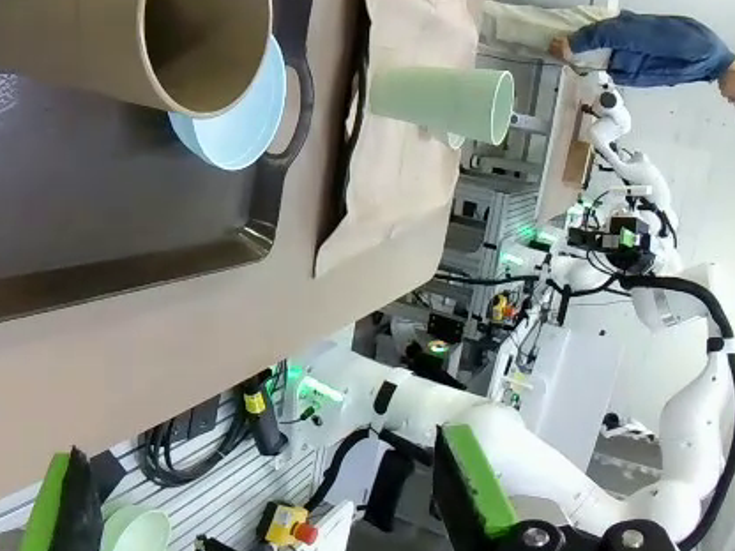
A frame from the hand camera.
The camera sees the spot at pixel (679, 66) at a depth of 224.4 cm.
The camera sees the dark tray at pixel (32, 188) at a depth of 36.9 cm.
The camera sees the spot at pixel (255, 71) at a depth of 29.1 cm.
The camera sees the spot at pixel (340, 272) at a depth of 82.9 cm.
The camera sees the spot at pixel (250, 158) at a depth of 48.6 cm.
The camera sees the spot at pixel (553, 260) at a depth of 266.8 cm.
